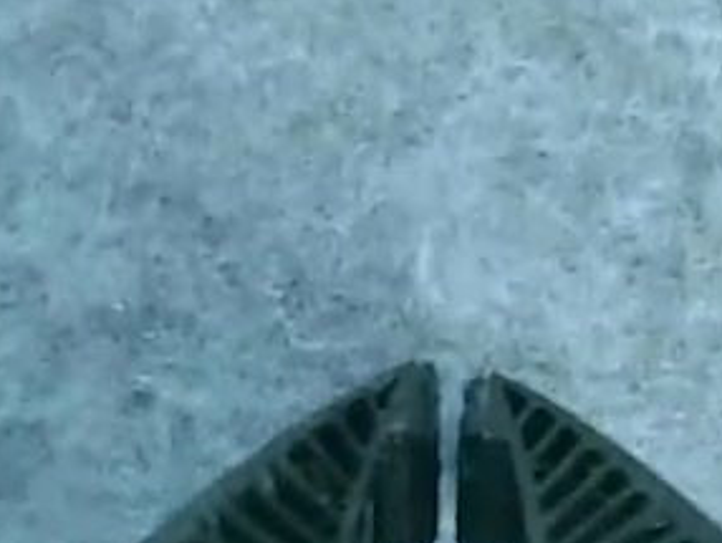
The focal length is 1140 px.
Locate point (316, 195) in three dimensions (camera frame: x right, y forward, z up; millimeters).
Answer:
(-6, 152, 10)

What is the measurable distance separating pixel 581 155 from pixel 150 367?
6.2 cm

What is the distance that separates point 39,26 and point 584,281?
3.17 inches

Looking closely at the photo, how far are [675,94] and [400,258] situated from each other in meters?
0.044

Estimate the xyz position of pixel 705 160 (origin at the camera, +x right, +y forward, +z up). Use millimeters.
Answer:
(46, 148, 15)

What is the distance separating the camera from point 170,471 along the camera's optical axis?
14.8 centimetres

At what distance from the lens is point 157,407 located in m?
0.149

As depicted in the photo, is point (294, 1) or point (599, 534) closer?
point (599, 534)

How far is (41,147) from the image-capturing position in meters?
0.156

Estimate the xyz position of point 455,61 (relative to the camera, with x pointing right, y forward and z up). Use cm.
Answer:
(1.3, 15.3, 2.8)

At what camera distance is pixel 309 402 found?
14.8 cm

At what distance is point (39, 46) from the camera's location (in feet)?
0.520

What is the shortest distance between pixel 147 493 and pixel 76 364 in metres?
0.019

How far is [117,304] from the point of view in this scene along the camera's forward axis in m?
0.152

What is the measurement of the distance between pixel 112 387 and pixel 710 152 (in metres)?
0.083

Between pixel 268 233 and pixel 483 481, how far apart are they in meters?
0.050

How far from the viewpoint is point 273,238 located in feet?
0.497

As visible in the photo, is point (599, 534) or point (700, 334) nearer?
point (599, 534)

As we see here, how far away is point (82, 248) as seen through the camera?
15.3cm

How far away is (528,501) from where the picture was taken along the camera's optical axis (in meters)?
0.106
